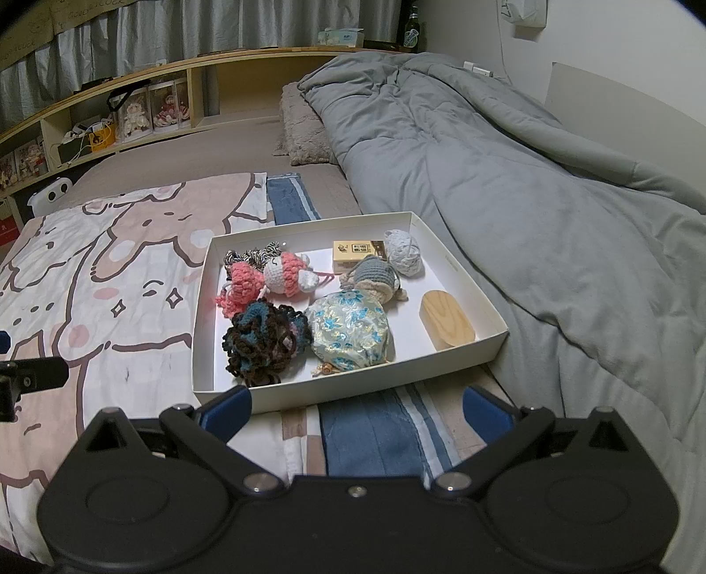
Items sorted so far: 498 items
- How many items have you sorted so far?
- I have sorted 498 items so far.
- i need the depth for the oval wooden block at pixel (448, 325)
I need it in meters. No need to be exact.
- 0.36 metres
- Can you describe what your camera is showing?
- A shallow white tray of crocheted toys, a ball of grey yarn, a small box, a wooden piece and a patterned fabric item sits in front of my dark gripper, with shelves and curtains behind.
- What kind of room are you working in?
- A bedroom
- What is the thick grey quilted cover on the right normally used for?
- Keeping warm in bed
- The white yarn ball at pixel (404, 252) width in meters? No need to be exact.
- 0.05 metres
